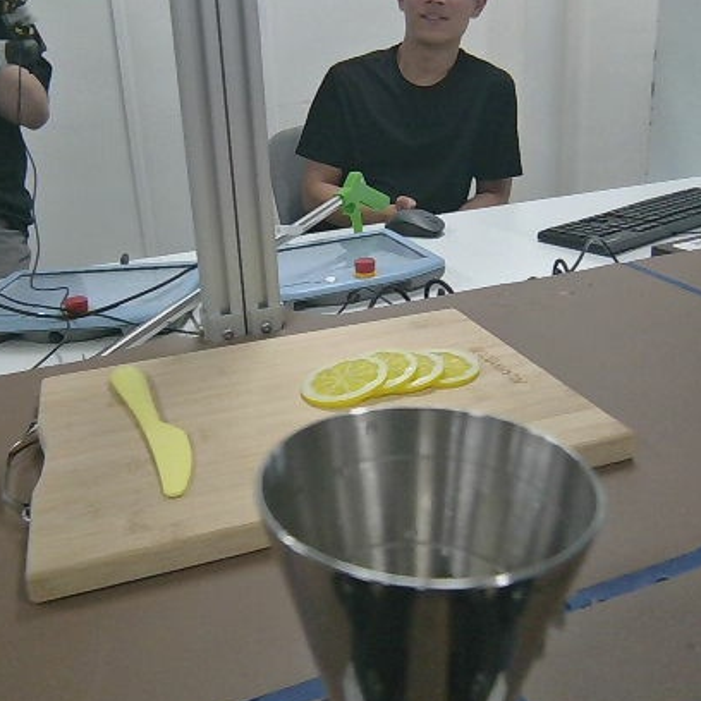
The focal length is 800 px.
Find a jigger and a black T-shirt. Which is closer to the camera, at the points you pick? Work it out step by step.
Jigger: pixel (430, 530), depth ≈ 14.1 cm
Black T-shirt: pixel (420, 143), depth ≈ 179.3 cm
Depths: 14.1 < 179.3
Answer: jigger
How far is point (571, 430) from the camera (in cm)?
46.5
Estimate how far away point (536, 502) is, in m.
0.128
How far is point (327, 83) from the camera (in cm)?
180.5
